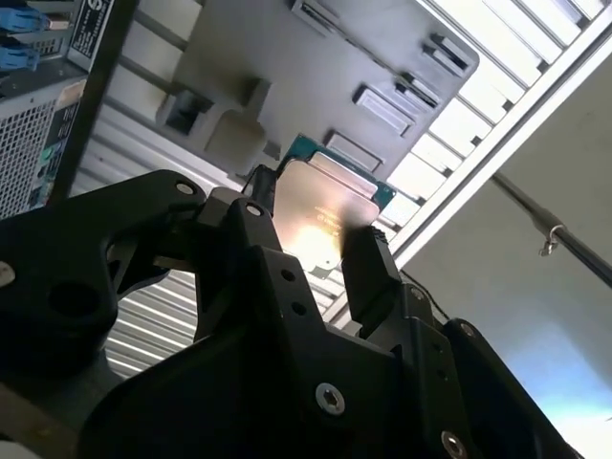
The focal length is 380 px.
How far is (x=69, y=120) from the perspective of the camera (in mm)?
322

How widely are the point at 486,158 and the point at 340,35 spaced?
0.19 metres

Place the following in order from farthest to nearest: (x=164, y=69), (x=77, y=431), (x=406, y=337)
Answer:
(x=164, y=69) > (x=406, y=337) > (x=77, y=431)

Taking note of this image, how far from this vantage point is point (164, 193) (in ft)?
0.32

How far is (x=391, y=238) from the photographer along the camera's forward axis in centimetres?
42.7

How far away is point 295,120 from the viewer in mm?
348

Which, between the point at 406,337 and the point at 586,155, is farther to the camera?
the point at 586,155

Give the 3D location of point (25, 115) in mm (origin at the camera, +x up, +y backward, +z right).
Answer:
(76, -250, -187)

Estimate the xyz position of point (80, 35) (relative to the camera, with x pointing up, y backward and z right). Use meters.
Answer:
(0.152, -0.295, -0.177)

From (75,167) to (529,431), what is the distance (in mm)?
394

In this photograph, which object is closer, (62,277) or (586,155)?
(62,277)

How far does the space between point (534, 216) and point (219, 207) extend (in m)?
0.58

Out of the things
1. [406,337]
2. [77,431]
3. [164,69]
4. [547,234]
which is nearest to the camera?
[77,431]

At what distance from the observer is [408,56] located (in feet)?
1.05

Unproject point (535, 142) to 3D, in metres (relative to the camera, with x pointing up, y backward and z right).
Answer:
(0.289, -1.245, 0.767)

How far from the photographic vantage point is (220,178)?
384mm

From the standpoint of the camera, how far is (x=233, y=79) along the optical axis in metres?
0.33

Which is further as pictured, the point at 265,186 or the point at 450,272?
the point at 450,272

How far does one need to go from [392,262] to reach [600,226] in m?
1.71

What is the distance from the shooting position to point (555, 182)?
133.0 cm

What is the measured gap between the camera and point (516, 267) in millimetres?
1533

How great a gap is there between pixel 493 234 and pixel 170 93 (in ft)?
4.59

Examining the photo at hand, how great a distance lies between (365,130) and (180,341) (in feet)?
1.20
